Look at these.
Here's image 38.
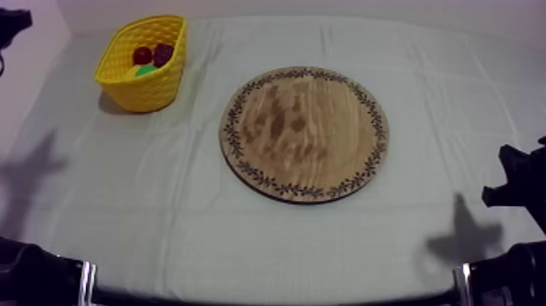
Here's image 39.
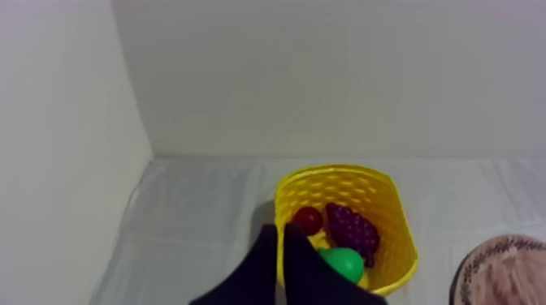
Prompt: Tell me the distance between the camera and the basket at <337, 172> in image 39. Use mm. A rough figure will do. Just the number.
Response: 525

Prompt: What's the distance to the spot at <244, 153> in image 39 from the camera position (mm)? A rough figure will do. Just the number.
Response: 715

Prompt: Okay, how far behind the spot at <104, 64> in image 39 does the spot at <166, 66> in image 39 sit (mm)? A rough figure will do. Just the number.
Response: 88

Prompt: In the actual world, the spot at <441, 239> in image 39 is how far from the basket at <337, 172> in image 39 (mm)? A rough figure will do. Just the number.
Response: 235

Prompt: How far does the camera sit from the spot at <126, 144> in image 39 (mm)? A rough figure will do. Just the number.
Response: 608

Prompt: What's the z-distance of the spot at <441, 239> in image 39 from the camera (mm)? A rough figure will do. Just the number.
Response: 499

